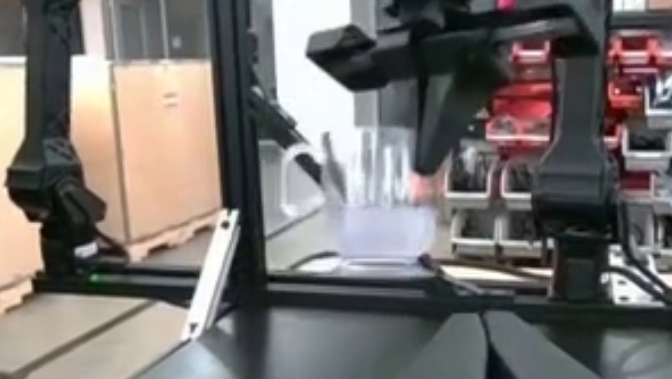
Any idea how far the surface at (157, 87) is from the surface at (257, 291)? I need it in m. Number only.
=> 3.283
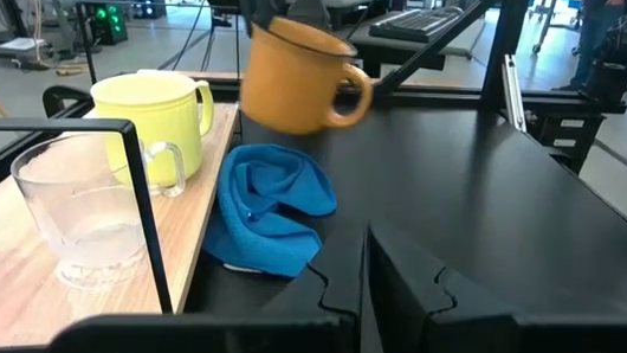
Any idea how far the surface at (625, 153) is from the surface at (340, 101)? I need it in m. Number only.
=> 2.700
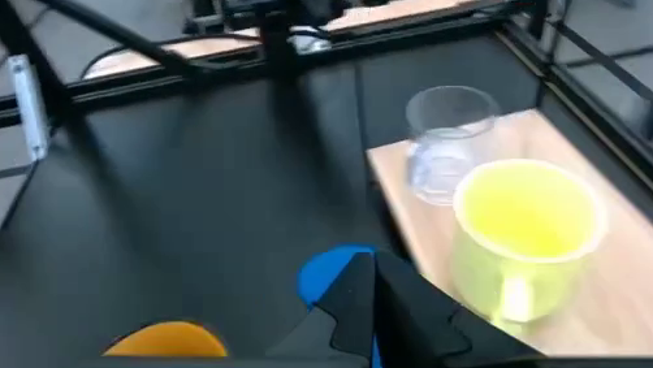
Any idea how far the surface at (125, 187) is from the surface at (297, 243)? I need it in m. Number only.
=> 0.255
